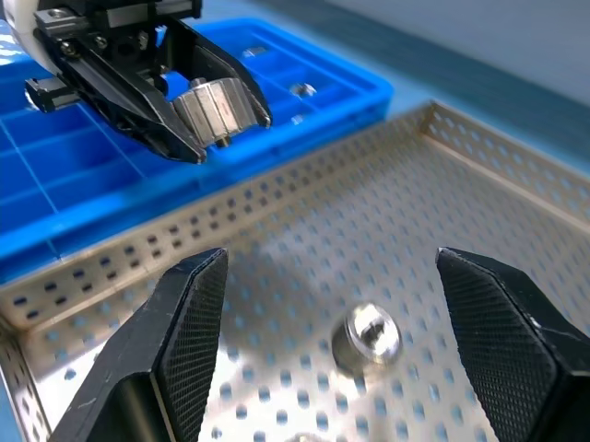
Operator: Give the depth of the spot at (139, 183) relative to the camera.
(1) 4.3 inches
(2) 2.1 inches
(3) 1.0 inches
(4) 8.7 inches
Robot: 4
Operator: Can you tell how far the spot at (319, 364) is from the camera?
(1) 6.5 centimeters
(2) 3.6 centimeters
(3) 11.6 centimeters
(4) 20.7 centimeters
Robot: 4
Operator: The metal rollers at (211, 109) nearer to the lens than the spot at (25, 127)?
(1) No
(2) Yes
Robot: 2
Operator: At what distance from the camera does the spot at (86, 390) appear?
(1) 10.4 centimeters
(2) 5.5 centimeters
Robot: 2
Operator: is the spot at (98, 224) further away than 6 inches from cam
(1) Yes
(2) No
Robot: 1
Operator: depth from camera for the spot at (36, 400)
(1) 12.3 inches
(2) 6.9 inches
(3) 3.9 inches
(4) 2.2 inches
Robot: 2
